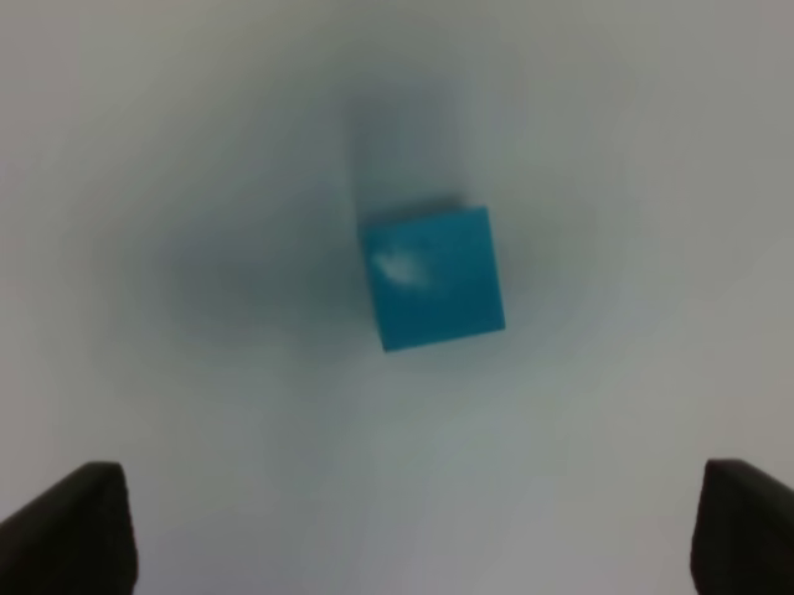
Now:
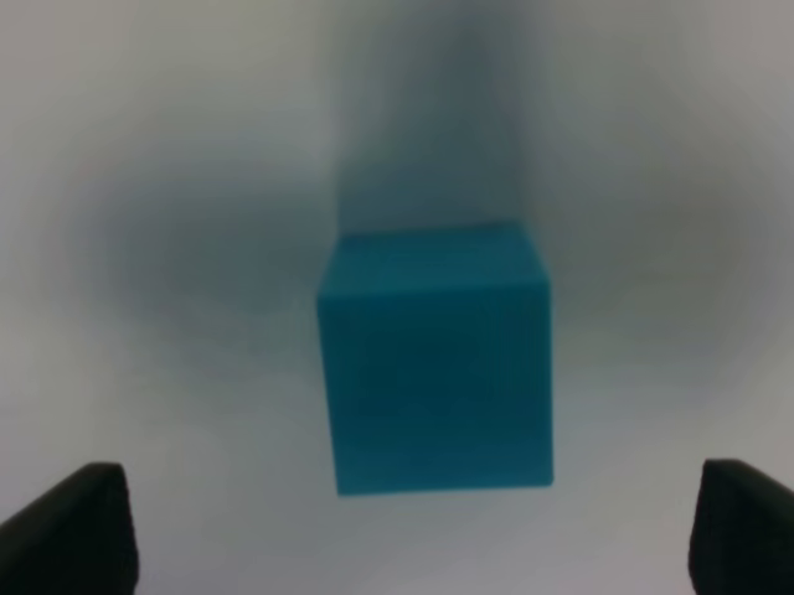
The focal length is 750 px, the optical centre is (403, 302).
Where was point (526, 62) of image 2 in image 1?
[457, 113]
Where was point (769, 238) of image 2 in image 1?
[616, 202]
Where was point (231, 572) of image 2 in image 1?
[303, 477]
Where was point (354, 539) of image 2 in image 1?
[387, 441]
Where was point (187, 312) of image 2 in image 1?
[265, 288]
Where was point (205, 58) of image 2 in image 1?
[269, 127]
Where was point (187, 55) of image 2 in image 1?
[259, 126]
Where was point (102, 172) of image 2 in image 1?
[208, 202]
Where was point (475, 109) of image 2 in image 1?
[432, 142]
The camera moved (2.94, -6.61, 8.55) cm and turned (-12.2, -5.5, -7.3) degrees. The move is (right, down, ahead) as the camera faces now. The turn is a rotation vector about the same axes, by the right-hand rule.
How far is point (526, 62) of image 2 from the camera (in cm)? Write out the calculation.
Match in image 1: (457, 113)
Lens distortion: small
With the camera's turn undone = (457, 113) rotated by (12.2, 5.5, 7.3) degrees = (574, -59)
Disparity in y = -59 - 62 = -121 px
Pixels from centre = -59 - 302 = -361 px
Depth = (focal length * move down - pixels from centre * move ahead) / disparity = (750 * (-6.61) - (-361) * 8.55) / (-121) = (-4957.5 - (-3086.55)) / (-121) = -1870.95 / (-121) = 15.5 cm
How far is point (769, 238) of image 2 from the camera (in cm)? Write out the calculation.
Match in image 1: (616, 202)
Lens distortion: small
With the camera's turn undone = (616, 202) rotated by (12.2, 5.5, 7.3) degrees = (732, 62)
Disparity in y = 62 - 238 = -176 px
Pixels from centre = 62 - 302 = -240 px
Depth = (focal length * move down - pixels from centre * move ahead) / disparity = (750 * (-6.61) - (-240) * 8.55) / (-176) = (-4957.5 - (-2052)) / (-176) = -2905.5 / (-176) = 16.5 cm
